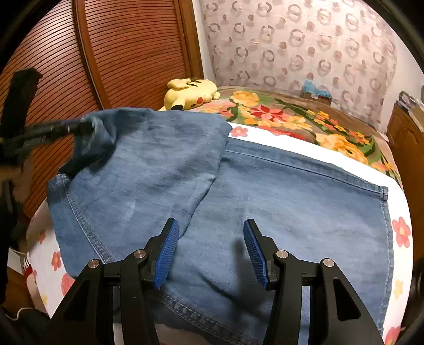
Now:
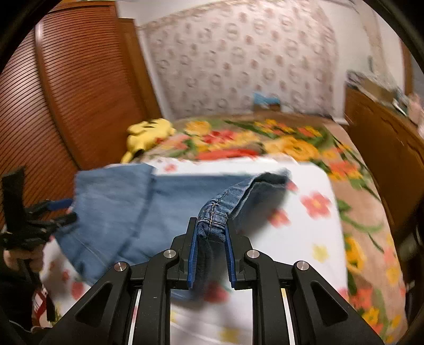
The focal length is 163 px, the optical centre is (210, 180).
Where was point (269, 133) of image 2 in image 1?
[322, 126]
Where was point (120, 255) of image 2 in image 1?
hidden
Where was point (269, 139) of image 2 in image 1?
[322, 132]
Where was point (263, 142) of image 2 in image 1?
[315, 133]
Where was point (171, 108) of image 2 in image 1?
[214, 73]
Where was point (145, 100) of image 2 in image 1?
[192, 57]
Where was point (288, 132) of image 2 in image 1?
[341, 131]
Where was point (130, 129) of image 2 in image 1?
[171, 82]
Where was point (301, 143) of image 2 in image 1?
[352, 146]
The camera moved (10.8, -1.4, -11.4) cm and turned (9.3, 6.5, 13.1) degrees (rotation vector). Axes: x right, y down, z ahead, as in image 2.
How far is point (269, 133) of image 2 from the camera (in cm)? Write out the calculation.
Same point in image 1: (322, 126)
Lens distortion: too large to triangulate
Depth ≈ 103.1 cm
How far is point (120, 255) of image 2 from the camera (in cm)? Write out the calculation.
Same point in image 1: hidden, so can't triangulate
Depth ≈ 19.8 cm
